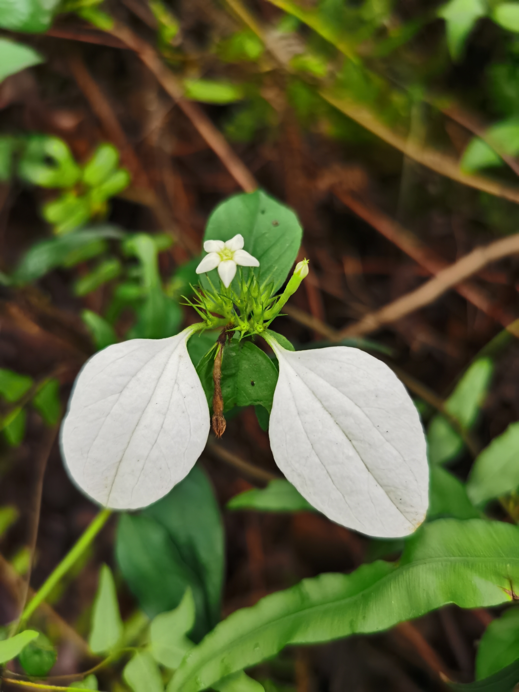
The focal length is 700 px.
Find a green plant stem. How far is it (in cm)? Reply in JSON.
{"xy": [66, 564], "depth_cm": 22.4}
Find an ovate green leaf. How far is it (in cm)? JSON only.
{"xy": [258, 233], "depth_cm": 19.7}
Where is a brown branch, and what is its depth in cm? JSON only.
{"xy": [187, 107], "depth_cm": 32.0}
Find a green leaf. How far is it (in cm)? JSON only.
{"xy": [196, 533], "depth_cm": 23.0}
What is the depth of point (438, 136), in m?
0.297
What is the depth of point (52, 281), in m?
0.320
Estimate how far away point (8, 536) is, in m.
0.300
